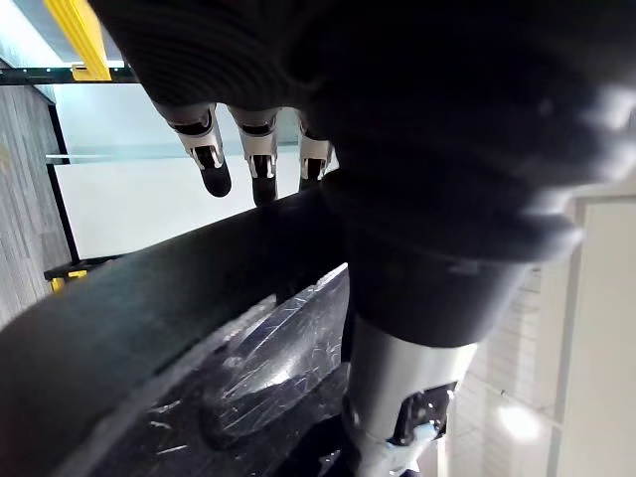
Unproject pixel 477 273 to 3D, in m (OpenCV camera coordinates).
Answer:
(0.034, 0.006, 0.068)

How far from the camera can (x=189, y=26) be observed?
63 mm

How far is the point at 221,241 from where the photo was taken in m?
0.080

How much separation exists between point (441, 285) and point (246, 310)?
46mm

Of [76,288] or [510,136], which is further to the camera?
[76,288]

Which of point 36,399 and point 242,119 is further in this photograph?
point 242,119

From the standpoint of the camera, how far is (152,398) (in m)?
0.062

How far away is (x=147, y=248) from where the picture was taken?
0.261 ft

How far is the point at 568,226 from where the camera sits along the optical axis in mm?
63

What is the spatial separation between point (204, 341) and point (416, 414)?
68 millimetres

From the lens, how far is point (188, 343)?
0.064 metres

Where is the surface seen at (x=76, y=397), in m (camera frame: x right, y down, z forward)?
(-0.051, 0.031, 0.062)

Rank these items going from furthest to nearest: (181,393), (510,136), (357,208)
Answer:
(181,393), (357,208), (510,136)

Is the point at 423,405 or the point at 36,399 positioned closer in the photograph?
the point at 36,399

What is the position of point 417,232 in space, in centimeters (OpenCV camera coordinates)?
(2.0, -0.4, 6.6)

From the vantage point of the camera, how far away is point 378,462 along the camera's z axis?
9.9cm

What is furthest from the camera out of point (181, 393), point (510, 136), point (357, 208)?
point (181, 393)

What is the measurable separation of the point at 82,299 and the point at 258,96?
0.217 ft

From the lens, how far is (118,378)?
6.4 cm

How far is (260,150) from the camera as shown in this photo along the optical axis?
0.536 ft

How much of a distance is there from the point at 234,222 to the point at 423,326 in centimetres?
5.9

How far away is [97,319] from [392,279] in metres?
0.068

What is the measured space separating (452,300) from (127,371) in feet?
0.240
